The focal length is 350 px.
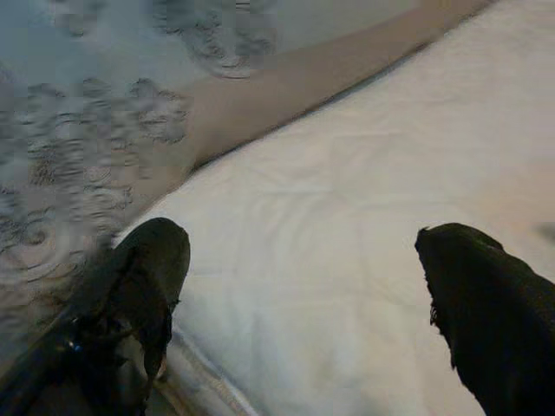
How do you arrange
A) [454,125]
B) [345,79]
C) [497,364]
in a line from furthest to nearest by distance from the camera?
[345,79]
[454,125]
[497,364]

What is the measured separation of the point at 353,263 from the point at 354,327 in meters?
0.049

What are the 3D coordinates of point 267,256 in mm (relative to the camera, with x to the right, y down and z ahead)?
(-8, 43, 283)

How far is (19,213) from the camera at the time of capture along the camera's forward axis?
0.265 metres

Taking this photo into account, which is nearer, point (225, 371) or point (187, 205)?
point (225, 371)

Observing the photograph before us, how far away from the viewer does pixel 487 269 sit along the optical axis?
0.072 meters

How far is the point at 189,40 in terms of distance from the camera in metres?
0.306

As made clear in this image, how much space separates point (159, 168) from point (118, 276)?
0.956 feet

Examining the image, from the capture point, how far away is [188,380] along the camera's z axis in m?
0.258

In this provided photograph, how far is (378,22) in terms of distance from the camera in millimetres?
526

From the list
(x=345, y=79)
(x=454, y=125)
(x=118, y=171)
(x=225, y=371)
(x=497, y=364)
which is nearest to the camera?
(x=497, y=364)

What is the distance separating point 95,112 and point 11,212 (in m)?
0.098

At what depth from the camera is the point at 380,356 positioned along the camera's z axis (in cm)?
22.0

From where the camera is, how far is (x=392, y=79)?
1.624 feet

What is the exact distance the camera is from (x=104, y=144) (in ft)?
0.960

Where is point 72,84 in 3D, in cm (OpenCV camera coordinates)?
(-15.2, -8.9, 25.9)

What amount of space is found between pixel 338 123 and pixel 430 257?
34.3 cm

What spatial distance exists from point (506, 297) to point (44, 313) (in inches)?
14.07

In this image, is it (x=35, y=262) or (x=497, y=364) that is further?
(x=35, y=262)

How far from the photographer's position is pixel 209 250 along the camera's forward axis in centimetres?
29.6

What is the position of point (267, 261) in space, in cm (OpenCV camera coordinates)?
(-0.8, 4.6, 28.0)

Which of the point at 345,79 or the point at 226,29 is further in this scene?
the point at 345,79

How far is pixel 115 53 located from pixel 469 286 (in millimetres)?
288
